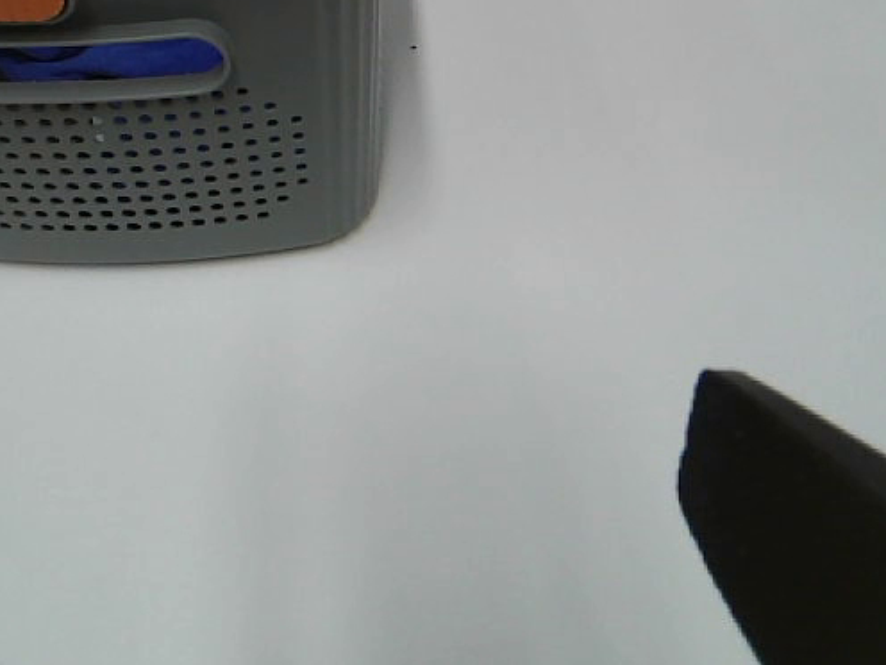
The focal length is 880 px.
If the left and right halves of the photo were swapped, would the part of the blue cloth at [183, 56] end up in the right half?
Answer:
Yes
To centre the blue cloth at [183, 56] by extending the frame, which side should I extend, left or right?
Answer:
Left
